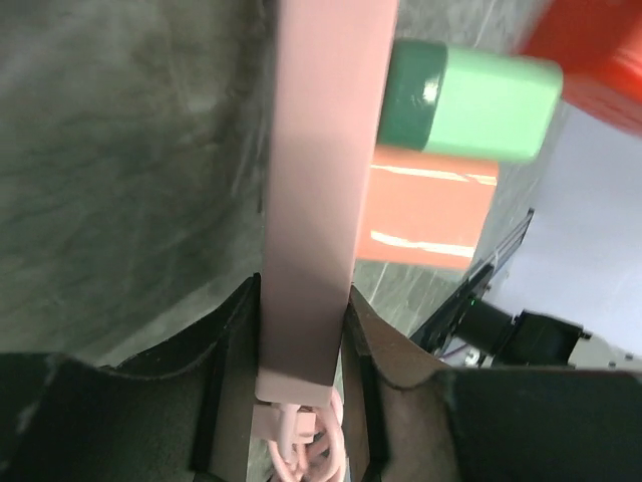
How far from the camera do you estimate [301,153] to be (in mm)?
95

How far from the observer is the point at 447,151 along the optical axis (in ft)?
0.36

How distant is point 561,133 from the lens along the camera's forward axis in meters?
0.59

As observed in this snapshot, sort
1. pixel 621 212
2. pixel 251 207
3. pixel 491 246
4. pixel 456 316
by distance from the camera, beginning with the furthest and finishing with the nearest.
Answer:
pixel 621 212
pixel 491 246
pixel 456 316
pixel 251 207

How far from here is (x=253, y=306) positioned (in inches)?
4.74

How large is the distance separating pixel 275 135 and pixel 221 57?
44mm

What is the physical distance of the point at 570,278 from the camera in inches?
27.57

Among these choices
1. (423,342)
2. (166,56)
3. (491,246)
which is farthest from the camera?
(491,246)

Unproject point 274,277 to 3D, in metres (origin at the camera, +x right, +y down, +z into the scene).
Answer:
(-0.013, 0.010, 0.112)

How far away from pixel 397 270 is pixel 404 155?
0.20 metres

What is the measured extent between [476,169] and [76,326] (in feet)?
0.43

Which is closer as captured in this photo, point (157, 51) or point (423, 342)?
point (157, 51)

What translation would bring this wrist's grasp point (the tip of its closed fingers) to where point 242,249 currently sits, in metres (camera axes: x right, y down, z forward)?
(-0.026, -0.015, 0.013)

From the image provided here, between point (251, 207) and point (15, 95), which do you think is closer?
point (15, 95)

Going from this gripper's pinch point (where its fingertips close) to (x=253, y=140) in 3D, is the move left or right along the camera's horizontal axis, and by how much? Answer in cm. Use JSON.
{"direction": "left", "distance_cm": 1.8}

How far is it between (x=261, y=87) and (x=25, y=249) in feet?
0.28

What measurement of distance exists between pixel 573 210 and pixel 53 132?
2.425ft

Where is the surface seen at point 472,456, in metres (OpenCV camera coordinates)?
(0.014, 0.019, 0.035)

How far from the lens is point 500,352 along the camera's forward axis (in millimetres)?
473

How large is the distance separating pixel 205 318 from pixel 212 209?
5.0 cm

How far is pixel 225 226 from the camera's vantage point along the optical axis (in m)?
0.15

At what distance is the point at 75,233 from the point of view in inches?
4.24

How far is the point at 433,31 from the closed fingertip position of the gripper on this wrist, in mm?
151

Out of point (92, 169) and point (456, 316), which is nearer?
point (92, 169)

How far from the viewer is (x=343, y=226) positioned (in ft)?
0.34

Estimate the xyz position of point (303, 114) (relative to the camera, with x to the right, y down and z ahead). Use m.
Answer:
(-0.004, -0.030, 0.091)

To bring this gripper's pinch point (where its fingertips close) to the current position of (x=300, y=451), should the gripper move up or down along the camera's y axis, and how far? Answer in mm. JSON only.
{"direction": "down", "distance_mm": 100}
